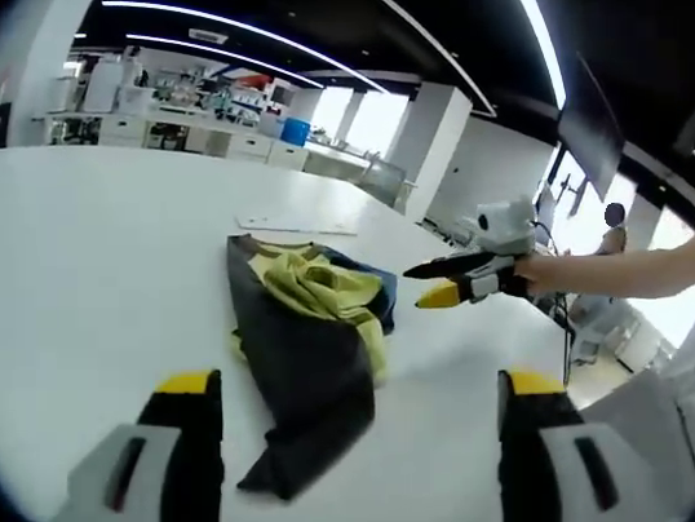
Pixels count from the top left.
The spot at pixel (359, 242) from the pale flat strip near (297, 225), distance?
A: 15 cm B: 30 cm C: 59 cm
A

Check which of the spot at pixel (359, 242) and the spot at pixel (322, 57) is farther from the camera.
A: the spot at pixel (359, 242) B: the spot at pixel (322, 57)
B

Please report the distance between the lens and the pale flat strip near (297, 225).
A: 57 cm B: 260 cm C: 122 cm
A

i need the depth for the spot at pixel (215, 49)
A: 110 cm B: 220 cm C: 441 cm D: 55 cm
C

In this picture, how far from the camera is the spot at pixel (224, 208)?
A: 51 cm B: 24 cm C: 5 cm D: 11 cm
A

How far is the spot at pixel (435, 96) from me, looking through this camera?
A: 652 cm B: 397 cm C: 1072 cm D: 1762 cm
B

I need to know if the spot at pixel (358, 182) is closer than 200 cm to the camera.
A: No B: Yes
A

